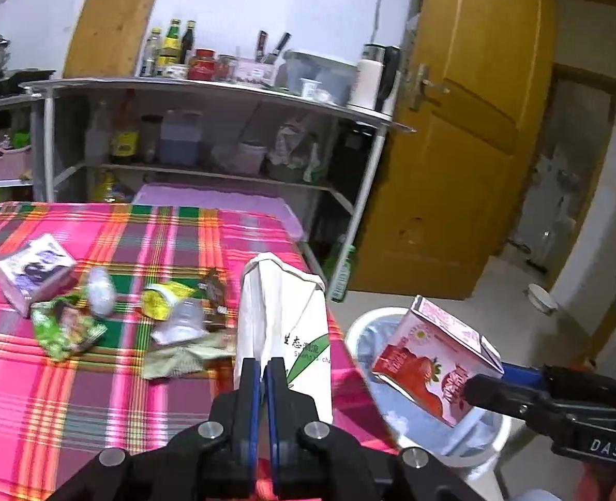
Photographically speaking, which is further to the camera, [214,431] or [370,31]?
[370,31]

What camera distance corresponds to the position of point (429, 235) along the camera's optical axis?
1.347m

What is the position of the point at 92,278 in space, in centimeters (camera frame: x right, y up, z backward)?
(-20.4, -2.2, -25.2)

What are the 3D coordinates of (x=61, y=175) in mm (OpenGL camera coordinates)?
(-799, 278, -800)

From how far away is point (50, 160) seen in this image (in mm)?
693

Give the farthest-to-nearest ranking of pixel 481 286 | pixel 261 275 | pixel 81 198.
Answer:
1. pixel 481 286
2. pixel 81 198
3. pixel 261 275

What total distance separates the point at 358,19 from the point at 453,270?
1.269m

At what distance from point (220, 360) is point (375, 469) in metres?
0.206

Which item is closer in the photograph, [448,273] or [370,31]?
[370,31]

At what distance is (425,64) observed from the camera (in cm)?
97.3

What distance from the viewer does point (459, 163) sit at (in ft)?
3.964

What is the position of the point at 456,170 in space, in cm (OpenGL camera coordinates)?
(63.6, 34.7, -122.1)

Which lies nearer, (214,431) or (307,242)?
(214,431)

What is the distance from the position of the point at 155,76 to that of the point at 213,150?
1.260 ft

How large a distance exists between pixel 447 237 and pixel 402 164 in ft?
1.476

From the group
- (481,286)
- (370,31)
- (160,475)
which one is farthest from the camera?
(481,286)

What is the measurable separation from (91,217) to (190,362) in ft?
1.064

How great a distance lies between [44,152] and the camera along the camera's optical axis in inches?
26.24

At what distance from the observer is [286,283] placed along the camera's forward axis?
0.153 m

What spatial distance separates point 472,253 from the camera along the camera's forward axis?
4.881ft

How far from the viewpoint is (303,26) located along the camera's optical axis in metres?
1.104

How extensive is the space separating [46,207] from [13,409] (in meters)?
0.385

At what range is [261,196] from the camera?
1195mm
